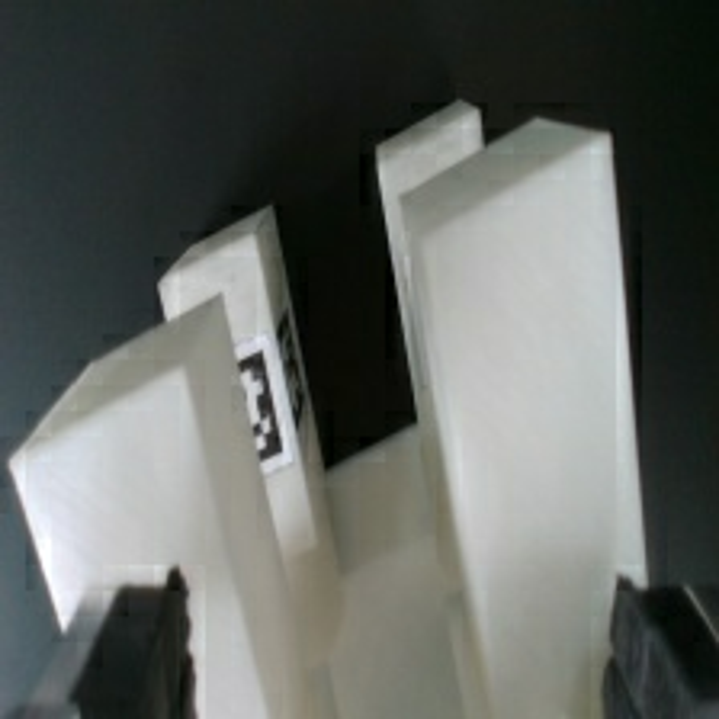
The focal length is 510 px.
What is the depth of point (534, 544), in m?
0.097
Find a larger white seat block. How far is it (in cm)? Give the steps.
Pixel: (518, 261)
Edges: (440, 430), (629, 414)
Apparent span = √((629 − 440)² + (430 − 414)²) = 190 px
Actual span ≈ 3.4 cm
Depth = focal length × actual span ÷ apparent span = 510 × 3.4 ÷ 190 = 9.1 cm
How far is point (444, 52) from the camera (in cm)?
17.3
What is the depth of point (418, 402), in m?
0.181
